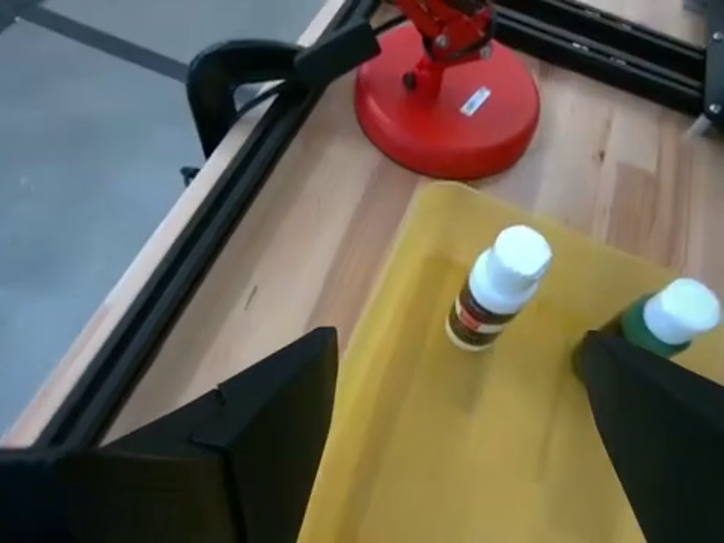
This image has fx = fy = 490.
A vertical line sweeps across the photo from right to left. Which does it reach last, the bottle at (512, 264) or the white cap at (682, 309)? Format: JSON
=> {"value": "the bottle"}
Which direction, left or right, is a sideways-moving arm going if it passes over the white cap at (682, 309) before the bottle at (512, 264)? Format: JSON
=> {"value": "left"}
